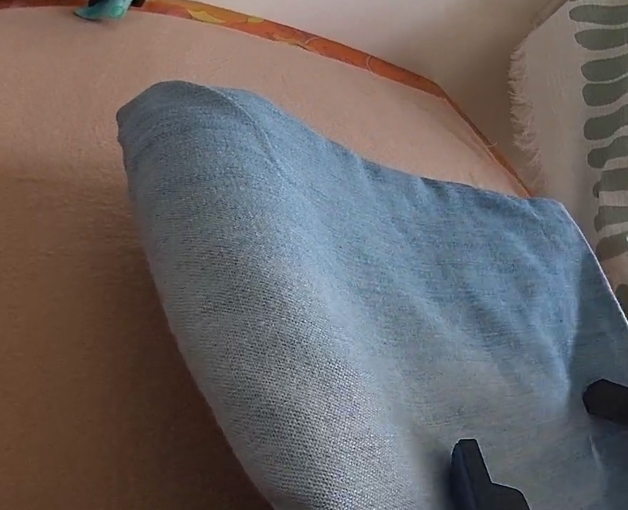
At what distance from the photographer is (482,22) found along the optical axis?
1.828 ft

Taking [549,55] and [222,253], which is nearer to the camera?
[222,253]

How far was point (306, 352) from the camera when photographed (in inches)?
3.60

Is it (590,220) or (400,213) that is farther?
(590,220)

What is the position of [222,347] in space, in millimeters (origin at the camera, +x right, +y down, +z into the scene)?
(-20, 19, 91)

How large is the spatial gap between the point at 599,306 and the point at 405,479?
18.4 cm

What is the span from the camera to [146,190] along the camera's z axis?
0.12 metres

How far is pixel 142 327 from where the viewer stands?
0.493 ft

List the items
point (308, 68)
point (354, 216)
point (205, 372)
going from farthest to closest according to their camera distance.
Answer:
point (308, 68) → point (354, 216) → point (205, 372)

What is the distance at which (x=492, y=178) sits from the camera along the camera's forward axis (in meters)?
0.44

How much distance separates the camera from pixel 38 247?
14.9 cm

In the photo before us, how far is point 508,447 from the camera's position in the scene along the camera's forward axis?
5.45 inches

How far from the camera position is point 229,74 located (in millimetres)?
311

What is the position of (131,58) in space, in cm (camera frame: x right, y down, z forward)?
(-13.5, -14.4, 27.1)

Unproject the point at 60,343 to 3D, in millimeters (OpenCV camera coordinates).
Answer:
(-89, 25, 130)

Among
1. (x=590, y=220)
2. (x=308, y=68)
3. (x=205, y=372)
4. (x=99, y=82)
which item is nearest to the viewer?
(x=205, y=372)

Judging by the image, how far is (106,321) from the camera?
14.4 centimetres

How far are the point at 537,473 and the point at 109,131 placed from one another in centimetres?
26.2

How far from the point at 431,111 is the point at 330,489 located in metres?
0.48

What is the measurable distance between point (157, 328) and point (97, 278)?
0.105ft

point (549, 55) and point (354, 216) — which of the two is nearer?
point (354, 216)

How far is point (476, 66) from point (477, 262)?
0.58m

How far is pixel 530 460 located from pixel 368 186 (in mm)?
131
